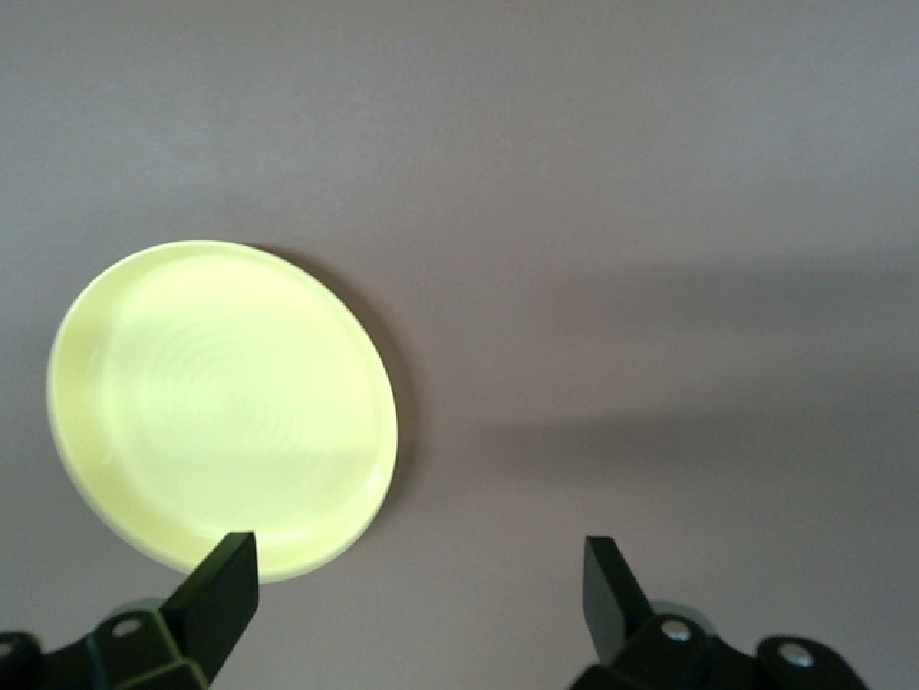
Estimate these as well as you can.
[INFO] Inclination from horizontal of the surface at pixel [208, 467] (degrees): 1
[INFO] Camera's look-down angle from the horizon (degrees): 75
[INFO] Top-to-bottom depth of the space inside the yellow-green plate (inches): 0.5
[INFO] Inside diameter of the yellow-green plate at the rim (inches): 7.0
